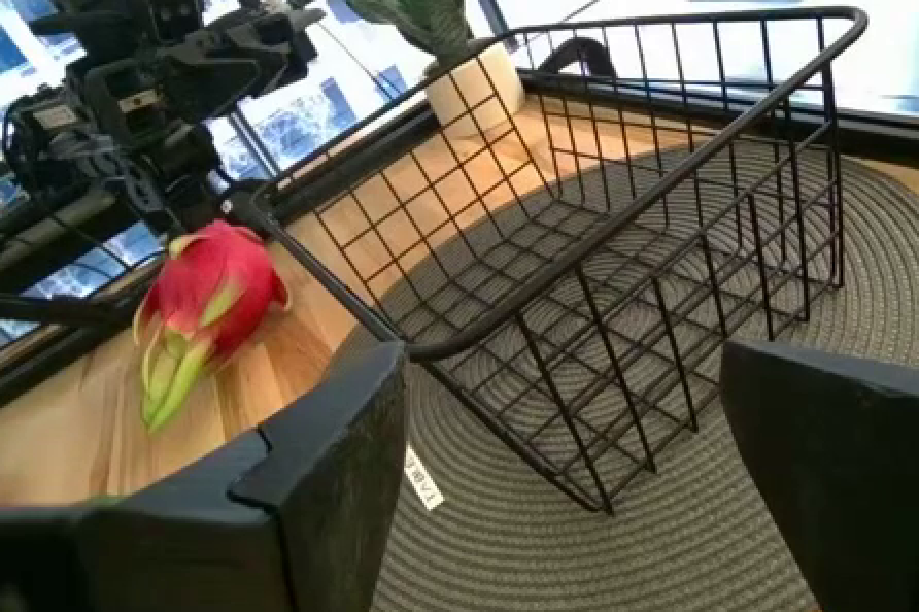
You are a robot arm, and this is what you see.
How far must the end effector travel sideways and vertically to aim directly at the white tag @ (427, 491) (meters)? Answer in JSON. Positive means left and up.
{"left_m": 0.051, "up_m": -0.170}

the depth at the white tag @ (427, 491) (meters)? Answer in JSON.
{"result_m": 0.330}

